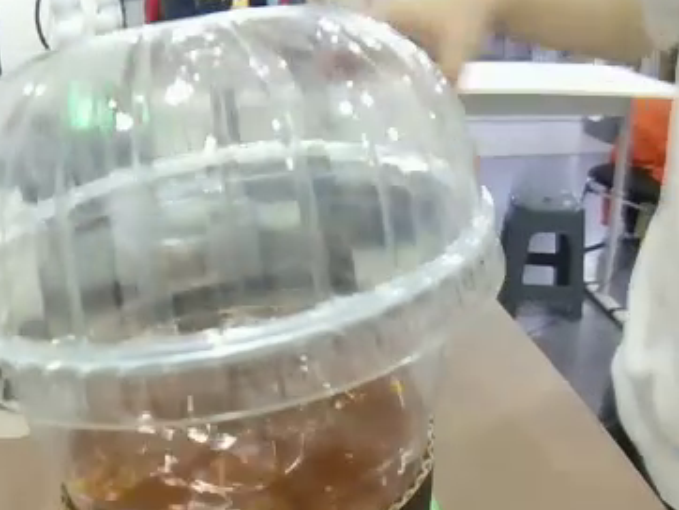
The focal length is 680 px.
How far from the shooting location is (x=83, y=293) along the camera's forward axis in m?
0.078

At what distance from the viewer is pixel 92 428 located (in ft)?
0.254

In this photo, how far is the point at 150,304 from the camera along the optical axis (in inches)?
3.10

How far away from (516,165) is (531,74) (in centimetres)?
226.5

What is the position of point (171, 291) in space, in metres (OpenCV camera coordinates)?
(-0.020, 0.004, 0.079)

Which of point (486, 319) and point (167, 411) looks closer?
point (167, 411)

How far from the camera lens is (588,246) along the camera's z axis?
9.032 ft

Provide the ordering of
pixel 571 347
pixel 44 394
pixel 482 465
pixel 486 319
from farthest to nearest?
pixel 571 347, pixel 486 319, pixel 482 465, pixel 44 394

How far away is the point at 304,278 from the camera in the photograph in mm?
82

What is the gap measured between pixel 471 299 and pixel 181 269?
0.039 metres

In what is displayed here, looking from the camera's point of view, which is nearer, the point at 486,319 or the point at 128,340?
the point at 128,340

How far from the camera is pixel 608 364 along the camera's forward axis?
2.132 m

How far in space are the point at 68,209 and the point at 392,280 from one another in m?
0.041

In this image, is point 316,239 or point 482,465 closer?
point 316,239

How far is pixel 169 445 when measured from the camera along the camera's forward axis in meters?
0.085

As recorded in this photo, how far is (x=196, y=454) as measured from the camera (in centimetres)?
8.6

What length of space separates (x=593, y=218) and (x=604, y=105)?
87.1cm

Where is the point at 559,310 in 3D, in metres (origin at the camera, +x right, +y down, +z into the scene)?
(0.834, 0.197, 2.472)

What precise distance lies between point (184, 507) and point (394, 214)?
4.9cm

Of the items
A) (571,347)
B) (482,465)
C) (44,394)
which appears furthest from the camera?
(571,347)

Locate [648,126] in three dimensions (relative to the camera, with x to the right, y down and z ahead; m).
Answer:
(1.290, -0.548, 2.611)

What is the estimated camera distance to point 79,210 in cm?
7.9

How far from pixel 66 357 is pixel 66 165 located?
0.024m
